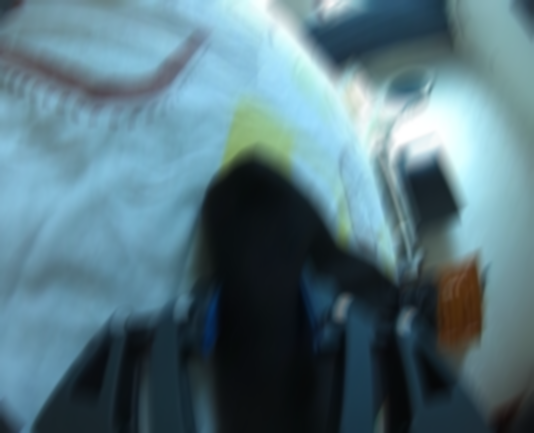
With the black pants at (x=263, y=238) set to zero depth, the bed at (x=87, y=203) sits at -4 centimeters.
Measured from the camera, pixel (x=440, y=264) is 146 centimeters away.
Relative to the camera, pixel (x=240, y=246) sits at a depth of 11 centimeters.
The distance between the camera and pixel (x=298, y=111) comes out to 31 centimeters.
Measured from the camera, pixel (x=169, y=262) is 9 centimeters away.
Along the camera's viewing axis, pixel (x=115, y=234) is 8 centimeters out.
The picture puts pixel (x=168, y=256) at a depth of 9 centimeters.
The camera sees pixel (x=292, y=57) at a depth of 47 centimeters.
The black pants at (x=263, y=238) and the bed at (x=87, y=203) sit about 9 centimeters from each other.
